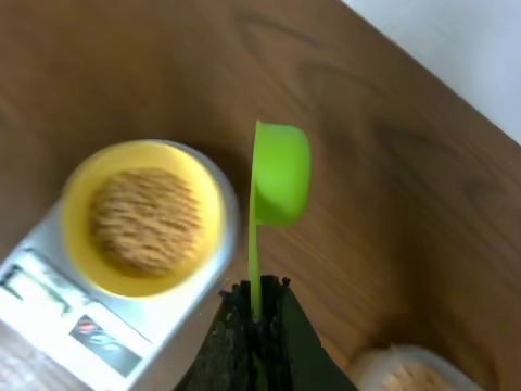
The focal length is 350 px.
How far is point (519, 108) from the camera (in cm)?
43.7
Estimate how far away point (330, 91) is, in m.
0.402
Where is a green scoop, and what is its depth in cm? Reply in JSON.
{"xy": [278, 173], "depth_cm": 12.9}
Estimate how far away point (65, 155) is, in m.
0.344
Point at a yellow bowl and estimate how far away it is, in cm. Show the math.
Position in the image: (76, 206)
Opposite edges: (62, 227), (224, 208)
Span in the image = sqrt((224 - 62)^2 + (227 - 208)^2) = 163 px
True span ≈ 12.2 cm
Depth = focal length * true span / span in the image = 350 * 12.2 / 163 = 26.2 cm
